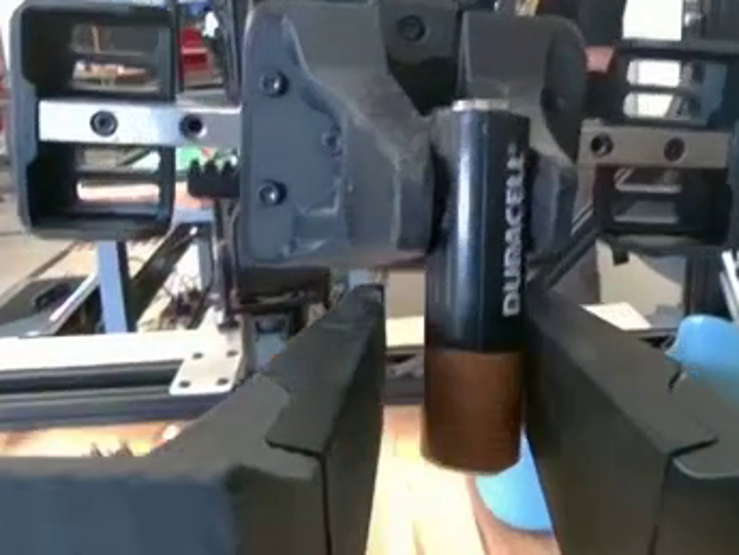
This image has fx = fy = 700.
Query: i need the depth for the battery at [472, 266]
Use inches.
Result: Approximately 3.7 inches.
